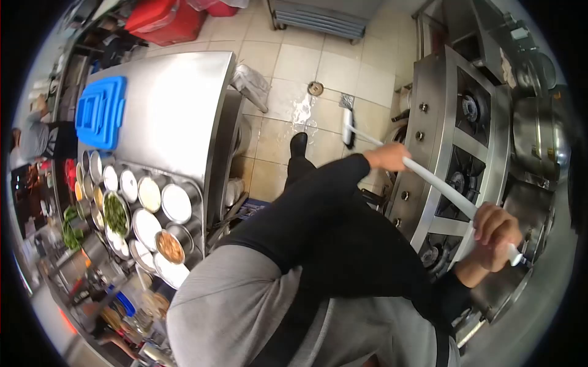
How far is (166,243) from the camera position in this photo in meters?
0.40

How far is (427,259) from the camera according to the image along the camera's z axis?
73.2 centimetres

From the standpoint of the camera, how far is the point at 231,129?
731 millimetres

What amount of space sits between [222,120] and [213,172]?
21.2 centimetres

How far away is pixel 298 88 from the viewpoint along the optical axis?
1.19 m

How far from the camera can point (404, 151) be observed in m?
0.45

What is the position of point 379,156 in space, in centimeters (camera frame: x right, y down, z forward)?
(21.4, -7.5, 44.3)

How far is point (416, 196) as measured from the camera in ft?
2.25

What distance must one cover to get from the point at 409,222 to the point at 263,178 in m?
1.00

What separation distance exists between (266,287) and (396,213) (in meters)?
0.86

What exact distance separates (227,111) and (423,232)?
93.4cm

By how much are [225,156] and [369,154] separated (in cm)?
58.0

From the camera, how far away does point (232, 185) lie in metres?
1.16

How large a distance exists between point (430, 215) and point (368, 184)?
767 millimetres

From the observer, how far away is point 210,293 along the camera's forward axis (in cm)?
12.8

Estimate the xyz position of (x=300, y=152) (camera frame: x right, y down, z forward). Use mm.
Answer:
(36, -228, 1274)

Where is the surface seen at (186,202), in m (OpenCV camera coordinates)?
(-0.266, 0.040, 0.406)

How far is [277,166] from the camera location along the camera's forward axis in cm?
136.8
